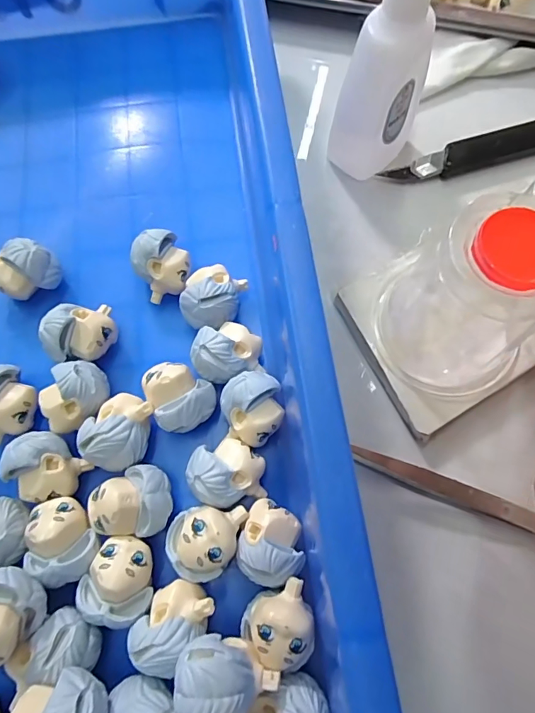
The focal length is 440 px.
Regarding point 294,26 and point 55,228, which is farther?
point 294,26

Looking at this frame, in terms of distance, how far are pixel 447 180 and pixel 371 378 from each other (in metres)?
0.110

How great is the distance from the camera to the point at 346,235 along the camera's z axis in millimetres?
211

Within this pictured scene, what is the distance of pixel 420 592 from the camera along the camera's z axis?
6.33 inches

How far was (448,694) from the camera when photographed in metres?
0.149

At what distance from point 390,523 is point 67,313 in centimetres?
14.8

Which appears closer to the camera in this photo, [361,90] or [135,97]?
[361,90]

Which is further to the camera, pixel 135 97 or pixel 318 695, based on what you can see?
pixel 135 97

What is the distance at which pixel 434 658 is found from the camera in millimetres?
152

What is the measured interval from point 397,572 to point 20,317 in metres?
0.186

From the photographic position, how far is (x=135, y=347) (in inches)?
7.52

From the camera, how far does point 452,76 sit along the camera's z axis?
0.233m

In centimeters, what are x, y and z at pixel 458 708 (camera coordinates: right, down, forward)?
(6.4, 11.8, 14.8)

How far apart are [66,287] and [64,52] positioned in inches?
5.65

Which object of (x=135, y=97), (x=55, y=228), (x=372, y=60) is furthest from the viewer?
(x=135, y=97)

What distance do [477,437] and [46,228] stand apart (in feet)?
0.706

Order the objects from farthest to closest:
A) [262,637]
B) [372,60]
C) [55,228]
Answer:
1. [55,228]
2. [372,60]
3. [262,637]

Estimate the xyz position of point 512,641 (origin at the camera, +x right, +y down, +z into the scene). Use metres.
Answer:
(0.086, 0.100, 0.155)

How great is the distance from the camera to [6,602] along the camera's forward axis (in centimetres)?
13.2

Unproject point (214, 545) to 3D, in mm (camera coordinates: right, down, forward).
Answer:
(-17, 61, 143)

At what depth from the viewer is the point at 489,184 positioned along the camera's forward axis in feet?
0.721

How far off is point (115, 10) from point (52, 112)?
0.069 meters

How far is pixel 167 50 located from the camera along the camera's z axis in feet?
0.795
